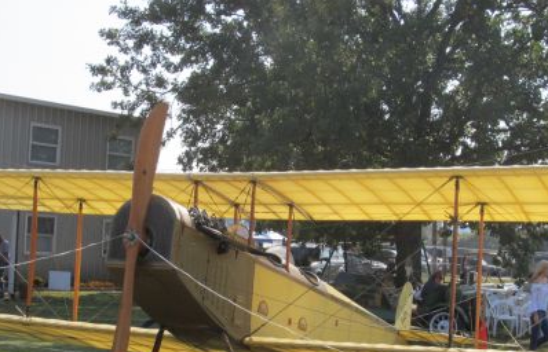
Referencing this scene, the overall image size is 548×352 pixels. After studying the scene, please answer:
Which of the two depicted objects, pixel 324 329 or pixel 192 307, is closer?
pixel 192 307

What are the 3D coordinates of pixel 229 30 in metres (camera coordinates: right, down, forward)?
(-1.00, -3.23, 19.39)

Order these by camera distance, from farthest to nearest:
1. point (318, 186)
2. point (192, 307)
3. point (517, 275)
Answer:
point (517, 275) → point (318, 186) → point (192, 307)

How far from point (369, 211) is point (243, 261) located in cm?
260

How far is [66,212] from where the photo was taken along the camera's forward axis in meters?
12.0

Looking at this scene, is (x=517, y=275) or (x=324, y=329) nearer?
(x=324, y=329)

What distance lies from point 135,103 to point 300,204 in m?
11.9

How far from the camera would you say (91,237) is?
994 inches

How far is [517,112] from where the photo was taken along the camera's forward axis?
18.2 m

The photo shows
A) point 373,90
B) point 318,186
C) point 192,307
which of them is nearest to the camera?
point 192,307

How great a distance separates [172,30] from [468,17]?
683cm

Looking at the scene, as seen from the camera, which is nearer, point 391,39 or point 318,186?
point 318,186

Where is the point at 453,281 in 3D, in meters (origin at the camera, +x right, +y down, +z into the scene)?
(1.60, 0.94, 7.77)

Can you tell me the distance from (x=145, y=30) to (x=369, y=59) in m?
6.13

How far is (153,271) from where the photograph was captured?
7.04 metres

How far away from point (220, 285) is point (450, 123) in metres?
11.5

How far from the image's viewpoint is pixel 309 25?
18.0 metres

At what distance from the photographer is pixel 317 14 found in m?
18.2

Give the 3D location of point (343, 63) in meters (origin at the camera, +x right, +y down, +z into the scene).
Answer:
(1.41, -2.28, 17.81)

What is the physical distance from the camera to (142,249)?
7.03m

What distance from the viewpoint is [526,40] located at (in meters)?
18.4

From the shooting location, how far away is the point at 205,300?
24.4 ft

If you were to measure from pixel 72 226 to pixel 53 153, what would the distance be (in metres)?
2.22
